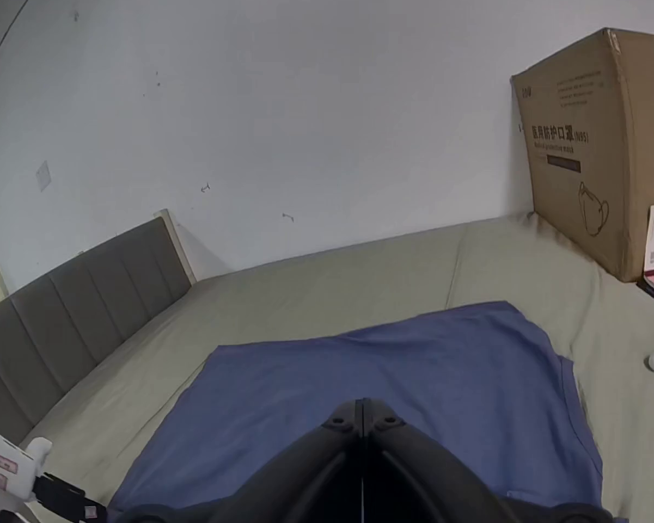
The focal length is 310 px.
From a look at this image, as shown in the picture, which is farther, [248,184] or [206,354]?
[248,184]

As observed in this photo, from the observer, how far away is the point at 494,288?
0.583 meters

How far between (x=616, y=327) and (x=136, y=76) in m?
1.894

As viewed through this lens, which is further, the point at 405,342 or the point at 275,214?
the point at 275,214

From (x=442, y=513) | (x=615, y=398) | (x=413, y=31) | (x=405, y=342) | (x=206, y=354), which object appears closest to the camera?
(x=442, y=513)

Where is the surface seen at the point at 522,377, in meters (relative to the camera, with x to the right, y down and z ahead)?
(0.262, 0.157, 0.341)

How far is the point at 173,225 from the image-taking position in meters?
1.390

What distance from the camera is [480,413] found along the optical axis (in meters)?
0.320

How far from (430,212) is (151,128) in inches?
51.17

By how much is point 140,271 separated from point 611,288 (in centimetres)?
150.8

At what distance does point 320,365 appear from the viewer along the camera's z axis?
52.2 centimetres

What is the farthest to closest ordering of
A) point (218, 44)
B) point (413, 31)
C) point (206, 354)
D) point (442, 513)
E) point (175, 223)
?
point (175, 223) → point (218, 44) → point (413, 31) → point (206, 354) → point (442, 513)

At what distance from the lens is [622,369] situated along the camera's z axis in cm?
27.1

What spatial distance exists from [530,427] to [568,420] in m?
0.050

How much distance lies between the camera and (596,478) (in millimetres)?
172

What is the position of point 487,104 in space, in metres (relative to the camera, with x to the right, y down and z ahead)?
(0.541, -0.557, 0.891)

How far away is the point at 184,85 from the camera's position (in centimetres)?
112.0

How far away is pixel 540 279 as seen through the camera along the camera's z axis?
54.6 centimetres

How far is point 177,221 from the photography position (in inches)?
54.28

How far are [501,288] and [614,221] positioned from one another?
0.295 metres

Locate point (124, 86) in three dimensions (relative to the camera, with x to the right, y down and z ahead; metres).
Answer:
(-1.021, -0.867, 1.179)

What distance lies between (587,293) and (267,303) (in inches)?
31.60

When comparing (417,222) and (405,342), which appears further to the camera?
(417,222)
